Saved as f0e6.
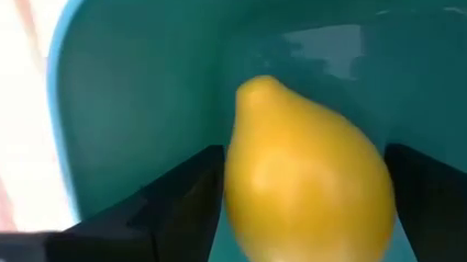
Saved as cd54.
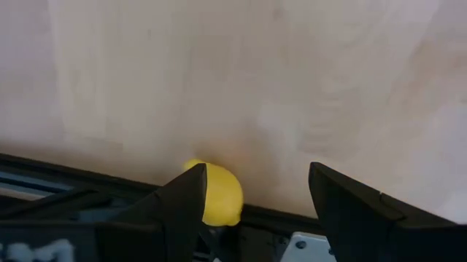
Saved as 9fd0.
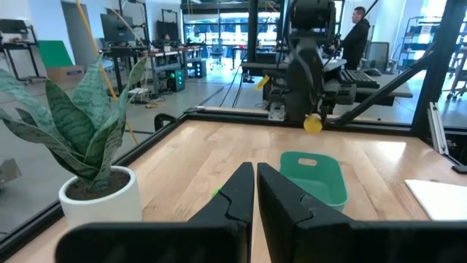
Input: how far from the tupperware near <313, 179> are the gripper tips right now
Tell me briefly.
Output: About 380 millimeters straight-line.
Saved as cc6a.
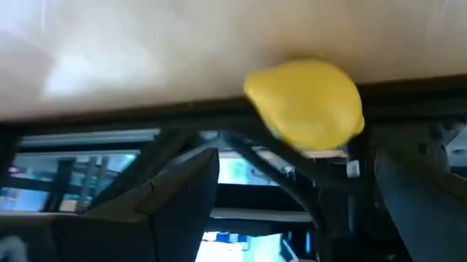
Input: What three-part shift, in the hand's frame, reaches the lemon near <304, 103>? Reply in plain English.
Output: 5 millimeters to the right, 16 millimeters up and 21 millimeters forward in the hand's frame.
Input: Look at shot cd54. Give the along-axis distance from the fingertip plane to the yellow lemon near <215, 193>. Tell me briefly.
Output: About 59 millimeters.
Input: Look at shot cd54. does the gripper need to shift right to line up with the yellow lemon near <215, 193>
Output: no
